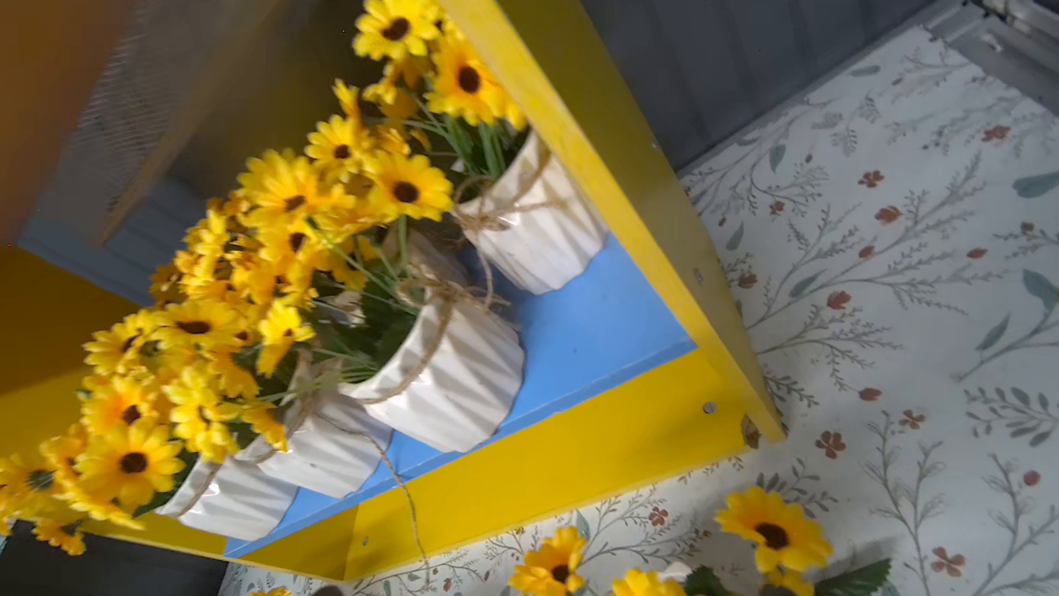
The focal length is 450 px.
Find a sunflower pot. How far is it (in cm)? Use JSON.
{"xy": [544, 238], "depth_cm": 28.3}
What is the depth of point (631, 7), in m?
0.417
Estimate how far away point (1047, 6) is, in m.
0.371
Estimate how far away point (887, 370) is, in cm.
30.1
